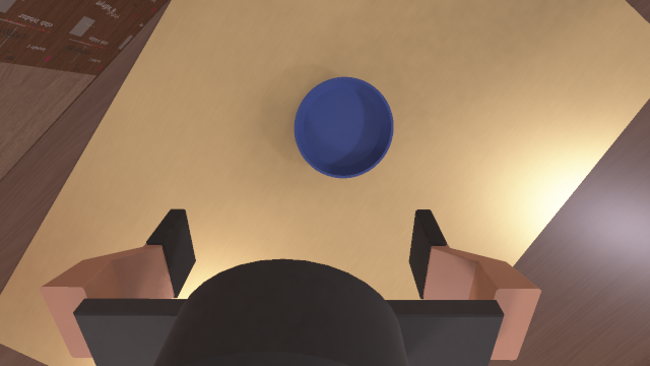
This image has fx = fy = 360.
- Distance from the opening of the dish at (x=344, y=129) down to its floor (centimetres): 1.4
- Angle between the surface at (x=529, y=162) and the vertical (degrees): 90
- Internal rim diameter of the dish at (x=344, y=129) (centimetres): 7.7
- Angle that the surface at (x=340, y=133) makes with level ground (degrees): 0
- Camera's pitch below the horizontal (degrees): 77
